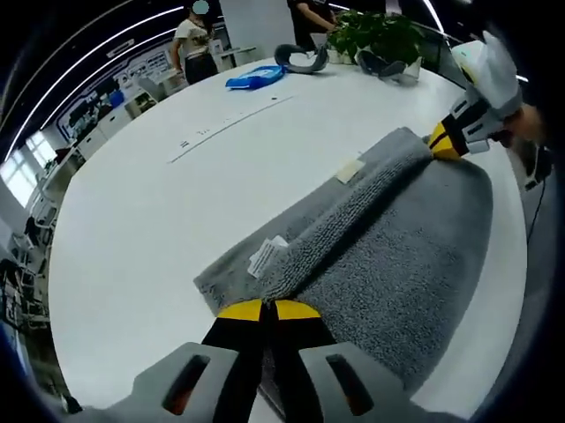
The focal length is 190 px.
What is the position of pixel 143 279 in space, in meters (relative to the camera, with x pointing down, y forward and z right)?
(0.068, 0.149, -0.135)

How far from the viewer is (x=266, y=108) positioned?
0.312m

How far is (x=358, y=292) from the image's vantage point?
108 mm

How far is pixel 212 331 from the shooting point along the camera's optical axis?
0.069m

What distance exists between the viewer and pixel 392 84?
38.9 cm

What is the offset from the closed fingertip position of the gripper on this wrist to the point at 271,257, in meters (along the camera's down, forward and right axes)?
(-0.020, 0.005, 0.000)

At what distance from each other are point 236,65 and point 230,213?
3957 millimetres

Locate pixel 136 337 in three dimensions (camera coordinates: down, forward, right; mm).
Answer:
(120, 114, -135)

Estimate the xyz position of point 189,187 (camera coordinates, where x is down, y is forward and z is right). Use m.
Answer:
(-0.033, 0.214, -0.106)

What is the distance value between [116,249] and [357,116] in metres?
0.413

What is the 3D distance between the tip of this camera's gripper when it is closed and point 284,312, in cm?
3.7

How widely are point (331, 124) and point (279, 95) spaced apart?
0.578 feet

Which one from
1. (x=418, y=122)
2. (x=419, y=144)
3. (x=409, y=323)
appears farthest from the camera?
(x=418, y=122)

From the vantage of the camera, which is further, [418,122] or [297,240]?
[418,122]

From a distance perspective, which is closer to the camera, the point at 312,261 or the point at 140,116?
the point at 312,261

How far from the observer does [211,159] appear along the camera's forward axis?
0.788ft

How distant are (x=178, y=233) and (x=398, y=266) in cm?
20.1

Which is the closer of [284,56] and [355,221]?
[355,221]

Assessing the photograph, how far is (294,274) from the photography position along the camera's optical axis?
0.114 metres

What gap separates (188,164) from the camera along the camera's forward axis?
0.800 feet

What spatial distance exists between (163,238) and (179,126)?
11.52 inches

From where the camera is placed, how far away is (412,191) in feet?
0.485

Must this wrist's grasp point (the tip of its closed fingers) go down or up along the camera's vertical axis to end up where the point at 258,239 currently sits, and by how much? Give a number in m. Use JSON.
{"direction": "up", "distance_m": 0.031}

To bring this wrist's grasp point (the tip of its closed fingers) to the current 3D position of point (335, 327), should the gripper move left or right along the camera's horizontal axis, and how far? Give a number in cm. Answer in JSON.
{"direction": "right", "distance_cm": 4.0}

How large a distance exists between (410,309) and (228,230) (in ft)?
0.546

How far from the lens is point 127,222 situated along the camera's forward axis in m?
0.200

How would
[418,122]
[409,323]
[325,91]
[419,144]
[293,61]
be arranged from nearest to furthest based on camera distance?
[409,323], [419,144], [418,122], [325,91], [293,61]
